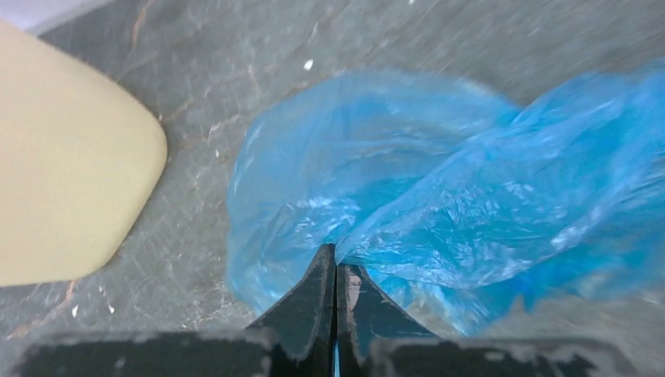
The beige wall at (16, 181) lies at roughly 29 cm from the camera.
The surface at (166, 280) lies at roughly 38 cm from the camera.
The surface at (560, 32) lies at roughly 29 cm from the camera.
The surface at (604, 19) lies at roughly 28 cm from the camera.
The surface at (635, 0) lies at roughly 28 cm from the camera.
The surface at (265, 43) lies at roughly 38 cm from the camera.
